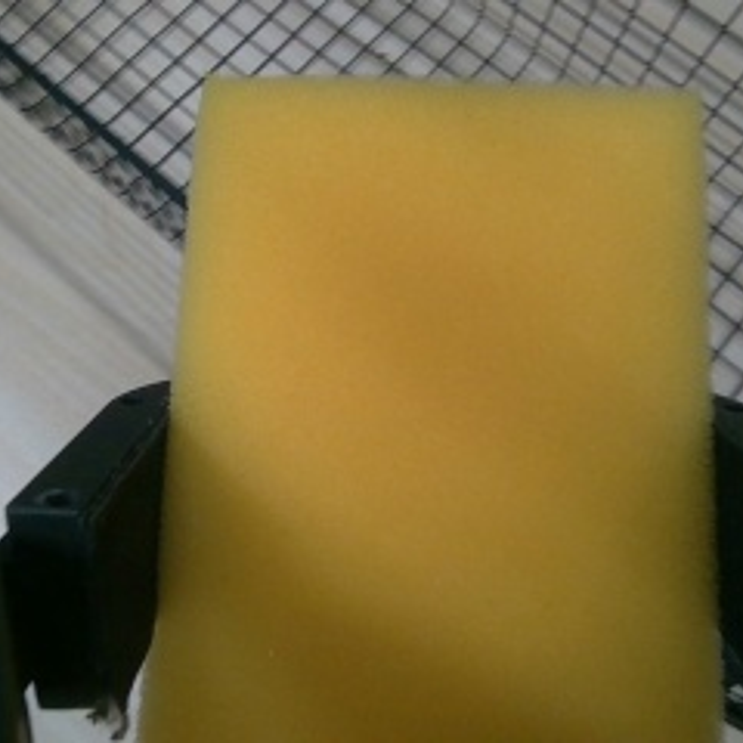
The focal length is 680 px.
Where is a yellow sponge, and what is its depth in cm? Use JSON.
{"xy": [444, 407], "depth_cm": 7.5}
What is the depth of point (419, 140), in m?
0.08
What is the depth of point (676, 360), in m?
0.07
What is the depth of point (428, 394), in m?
0.07
